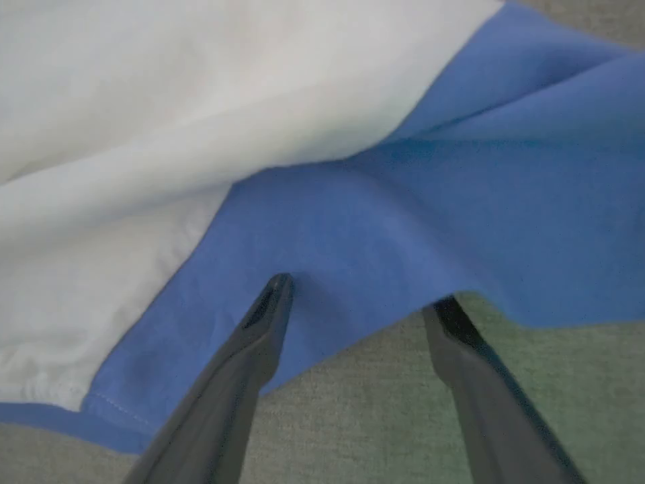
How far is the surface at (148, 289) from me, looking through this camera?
That's 0.120 m.
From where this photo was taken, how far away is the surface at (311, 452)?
Depth: 0.112 m.
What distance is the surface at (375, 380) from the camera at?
I'd say 0.106 m.
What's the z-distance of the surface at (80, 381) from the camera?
Estimated at 0.124 m.
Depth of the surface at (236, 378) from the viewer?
I'd estimate 0.072 m.
